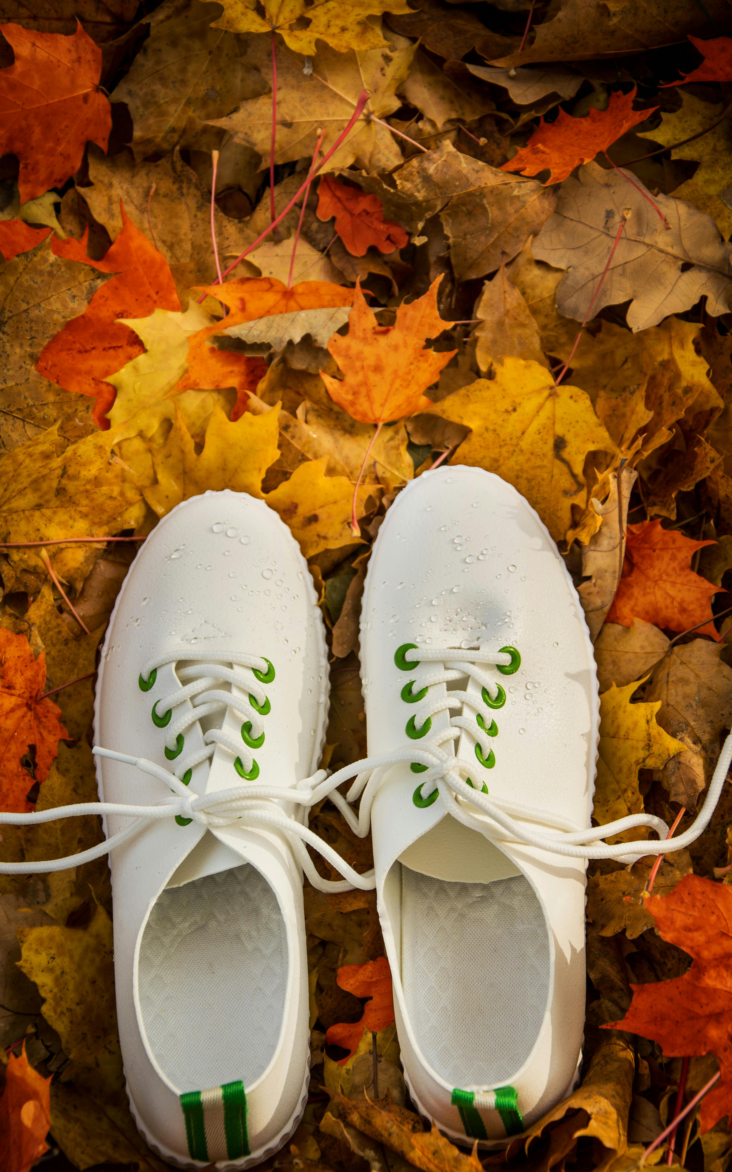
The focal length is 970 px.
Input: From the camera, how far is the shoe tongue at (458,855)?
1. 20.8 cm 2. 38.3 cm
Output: 2
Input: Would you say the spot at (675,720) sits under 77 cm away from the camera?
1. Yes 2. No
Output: 1
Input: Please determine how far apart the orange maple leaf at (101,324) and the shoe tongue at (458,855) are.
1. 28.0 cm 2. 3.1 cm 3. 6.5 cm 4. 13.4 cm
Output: 1
